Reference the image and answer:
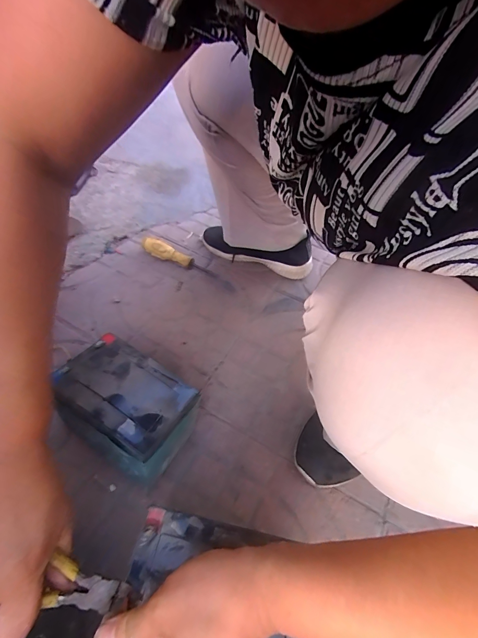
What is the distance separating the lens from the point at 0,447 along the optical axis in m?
0.216

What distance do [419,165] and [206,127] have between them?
377mm

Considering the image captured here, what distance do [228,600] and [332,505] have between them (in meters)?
0.258

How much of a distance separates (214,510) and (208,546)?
0.109 metres

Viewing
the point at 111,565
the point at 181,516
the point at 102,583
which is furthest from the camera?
the point at 111,565

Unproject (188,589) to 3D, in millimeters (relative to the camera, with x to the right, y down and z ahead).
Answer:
(-33, 173, 203)

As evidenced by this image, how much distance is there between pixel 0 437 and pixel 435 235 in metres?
0.276

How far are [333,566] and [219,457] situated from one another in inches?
9.63

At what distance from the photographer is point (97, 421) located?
335 millimetres

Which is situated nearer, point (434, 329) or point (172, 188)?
point (434, 329)

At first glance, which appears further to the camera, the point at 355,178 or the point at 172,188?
the point at 172,188

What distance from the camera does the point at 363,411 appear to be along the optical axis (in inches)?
4.95

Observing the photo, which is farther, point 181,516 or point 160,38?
point 181,516

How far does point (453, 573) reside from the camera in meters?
0.175

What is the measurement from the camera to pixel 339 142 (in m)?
0.157

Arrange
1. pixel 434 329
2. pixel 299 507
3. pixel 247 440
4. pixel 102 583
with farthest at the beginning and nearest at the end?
pixel 247 440 > pixel 299 507 > pixel 102 583 > pixel 434 329

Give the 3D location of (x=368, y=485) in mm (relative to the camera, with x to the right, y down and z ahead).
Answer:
(177, 227, 434)

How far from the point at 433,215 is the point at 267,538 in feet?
0.952

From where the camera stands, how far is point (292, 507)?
1.300ft

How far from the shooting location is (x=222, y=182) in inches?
21.92

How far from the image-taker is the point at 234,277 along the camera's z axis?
66.9 cm

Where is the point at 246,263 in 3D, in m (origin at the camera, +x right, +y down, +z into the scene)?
(0.016, -0.122, 0.704)

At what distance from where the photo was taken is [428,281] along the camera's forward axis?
4.52 inches
